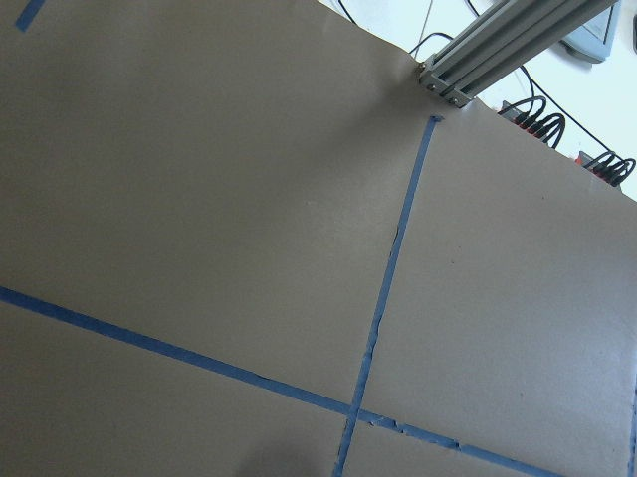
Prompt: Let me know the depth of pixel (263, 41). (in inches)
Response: 18.7 in

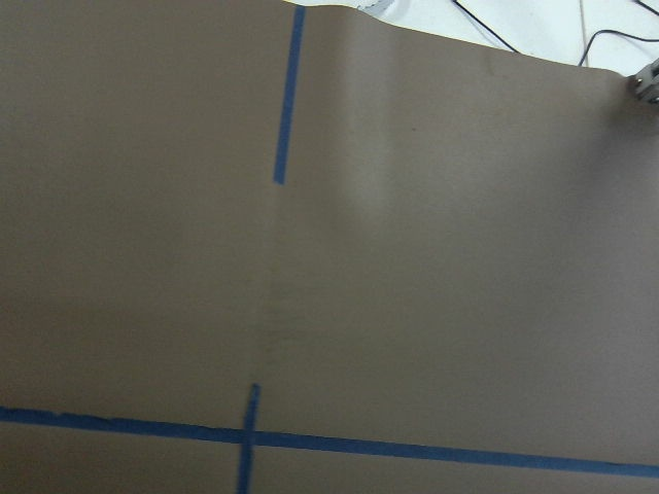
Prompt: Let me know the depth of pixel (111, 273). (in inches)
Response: 14.5 in

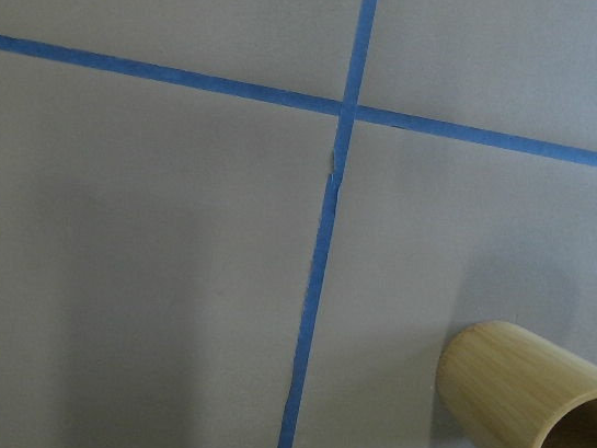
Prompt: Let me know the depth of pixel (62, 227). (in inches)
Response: 13.3 in

